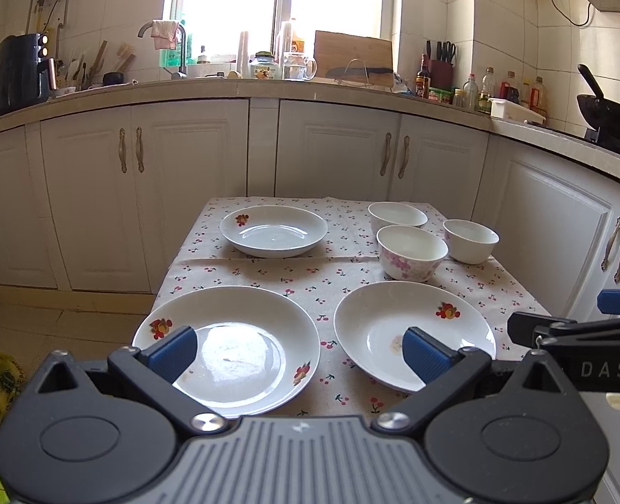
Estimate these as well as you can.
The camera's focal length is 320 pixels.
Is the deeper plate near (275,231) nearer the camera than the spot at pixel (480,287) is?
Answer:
no
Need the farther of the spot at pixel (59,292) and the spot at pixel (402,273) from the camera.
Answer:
the spot at pixel (59,292)
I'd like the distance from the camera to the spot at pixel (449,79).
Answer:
46.9 inches
